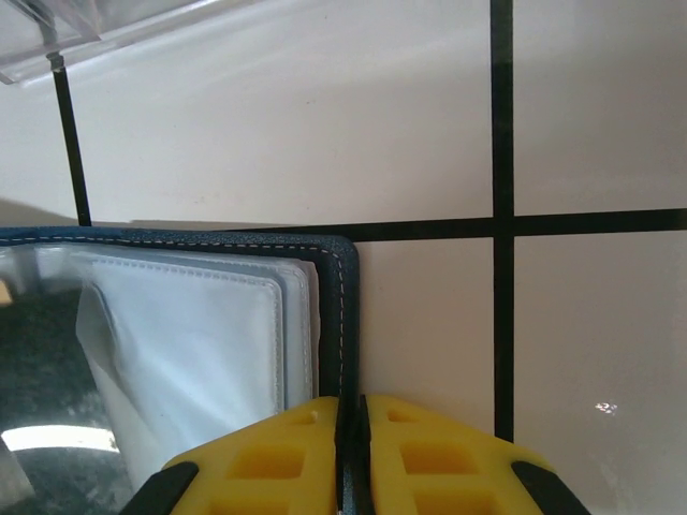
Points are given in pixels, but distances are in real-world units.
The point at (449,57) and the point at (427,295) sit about 4.7cm from each other.
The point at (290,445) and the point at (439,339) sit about 3.8cm from each other.
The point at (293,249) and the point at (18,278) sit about 7.4cm from each other.
